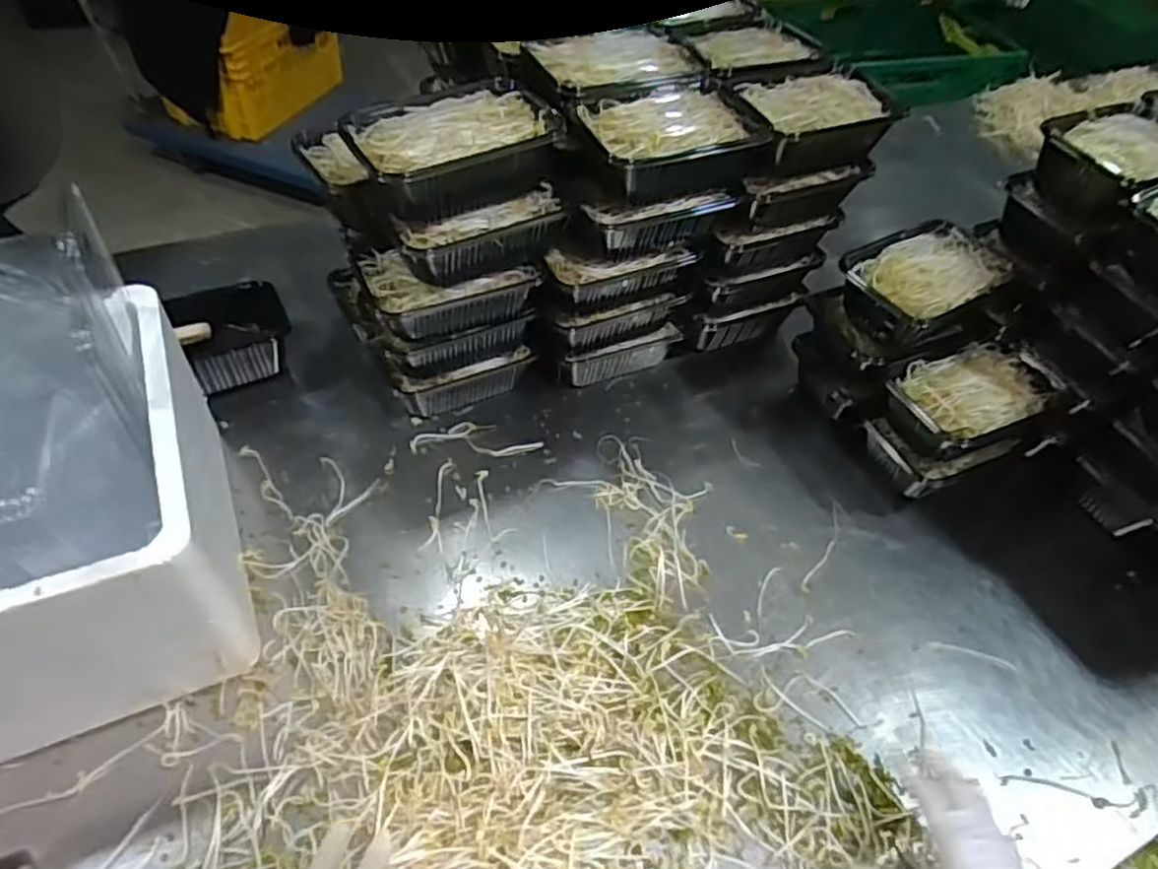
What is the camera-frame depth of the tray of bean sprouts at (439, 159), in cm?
66.8
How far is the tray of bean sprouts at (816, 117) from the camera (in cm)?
77.7
